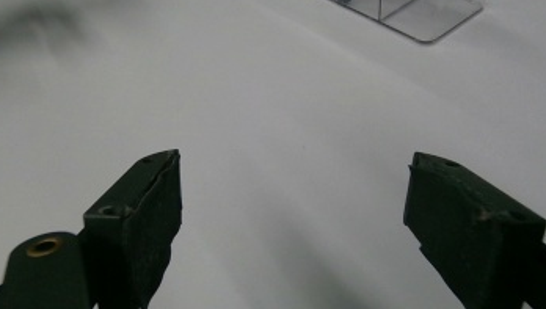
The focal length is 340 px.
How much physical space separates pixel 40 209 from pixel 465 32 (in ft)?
0.986

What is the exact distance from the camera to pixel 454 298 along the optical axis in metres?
0.140

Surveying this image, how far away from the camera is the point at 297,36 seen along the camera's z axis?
0.858ft

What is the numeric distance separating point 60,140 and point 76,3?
23.1 cm

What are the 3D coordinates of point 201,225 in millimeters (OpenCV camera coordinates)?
(-38, 38, 181)

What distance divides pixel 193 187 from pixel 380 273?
0.109m

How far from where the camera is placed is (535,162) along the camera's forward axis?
16.7 cm

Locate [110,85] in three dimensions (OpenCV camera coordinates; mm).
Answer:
(-135, -57, 276)

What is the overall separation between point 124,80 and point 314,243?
0.685ft

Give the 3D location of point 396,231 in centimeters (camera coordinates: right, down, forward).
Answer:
(5.6, 3.5, 15.9)

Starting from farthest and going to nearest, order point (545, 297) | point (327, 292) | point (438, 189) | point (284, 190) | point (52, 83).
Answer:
point (52, 83) > point (284, 190) > point (327, 292) > point (438, 189) > point (545, 297)

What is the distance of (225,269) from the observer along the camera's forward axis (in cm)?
16.5

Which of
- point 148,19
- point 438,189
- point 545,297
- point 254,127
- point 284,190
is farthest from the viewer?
point 148,19

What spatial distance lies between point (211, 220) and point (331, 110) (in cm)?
9.7

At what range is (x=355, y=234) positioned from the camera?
162 mm

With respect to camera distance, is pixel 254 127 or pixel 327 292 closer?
pixel 327 292

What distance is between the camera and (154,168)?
0.085 m

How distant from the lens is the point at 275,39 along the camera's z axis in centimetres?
26.5

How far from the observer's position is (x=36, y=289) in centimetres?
5.3

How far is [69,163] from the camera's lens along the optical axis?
0.230m

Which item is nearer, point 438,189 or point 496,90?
point 438,189
